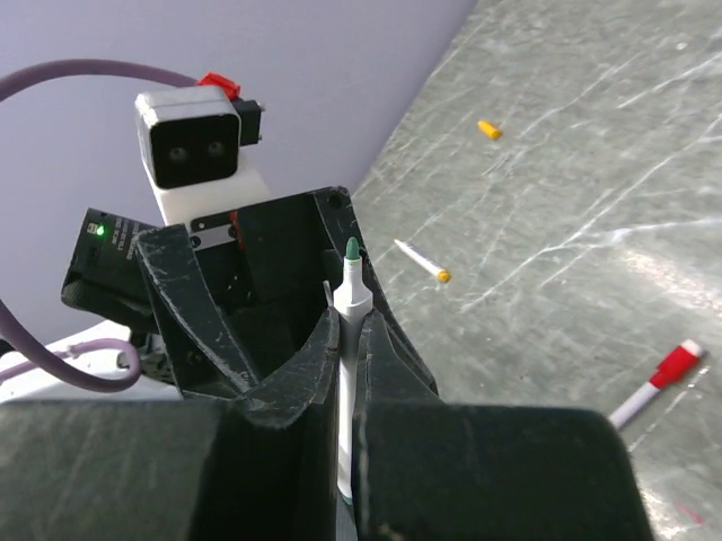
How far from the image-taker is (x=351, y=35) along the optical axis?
61.3 cm

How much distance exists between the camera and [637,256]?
0.36 m

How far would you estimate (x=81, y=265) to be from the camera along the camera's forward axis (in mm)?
246

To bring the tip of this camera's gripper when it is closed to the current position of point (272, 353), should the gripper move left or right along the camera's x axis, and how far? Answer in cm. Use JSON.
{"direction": "left", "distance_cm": 4.3}

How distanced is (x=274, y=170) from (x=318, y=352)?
1.951ft

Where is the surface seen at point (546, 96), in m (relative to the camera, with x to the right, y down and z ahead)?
(0.193, -0.188, 0.480)

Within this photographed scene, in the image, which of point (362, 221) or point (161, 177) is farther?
point (362, 221)

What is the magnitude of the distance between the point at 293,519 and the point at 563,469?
1.79 inches

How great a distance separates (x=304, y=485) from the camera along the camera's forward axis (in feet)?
0.19

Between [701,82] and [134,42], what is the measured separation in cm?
58.4

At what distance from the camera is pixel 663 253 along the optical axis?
13.49 inches

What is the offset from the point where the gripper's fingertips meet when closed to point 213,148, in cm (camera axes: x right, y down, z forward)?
(-7.0, -7.7, 6.4)

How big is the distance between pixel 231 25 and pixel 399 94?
0.847ft

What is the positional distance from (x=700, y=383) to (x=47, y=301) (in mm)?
748

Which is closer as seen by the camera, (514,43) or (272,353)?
(272,353)

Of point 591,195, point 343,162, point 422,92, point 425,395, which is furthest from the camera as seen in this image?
point 343,162

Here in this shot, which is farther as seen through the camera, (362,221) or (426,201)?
(362,221)

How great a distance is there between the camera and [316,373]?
9.2 centimetres

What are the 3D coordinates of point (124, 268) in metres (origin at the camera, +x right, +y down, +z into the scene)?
(-0.142, 0.000, 0.255)

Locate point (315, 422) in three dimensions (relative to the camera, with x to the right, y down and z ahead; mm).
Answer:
(-8, 22, 64)

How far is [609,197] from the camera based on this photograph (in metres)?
0.39

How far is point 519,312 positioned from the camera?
0.42 metres

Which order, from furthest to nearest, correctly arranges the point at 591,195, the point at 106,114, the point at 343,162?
the point at 343,162
the point at 106,114
the point at 591,195

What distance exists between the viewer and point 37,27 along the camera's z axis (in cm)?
47.4

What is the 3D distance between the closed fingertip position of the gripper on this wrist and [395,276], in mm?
416

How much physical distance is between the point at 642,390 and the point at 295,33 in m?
0.56

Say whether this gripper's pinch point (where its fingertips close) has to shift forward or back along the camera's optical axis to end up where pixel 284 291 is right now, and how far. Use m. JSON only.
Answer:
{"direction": "forward", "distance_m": 0.077}
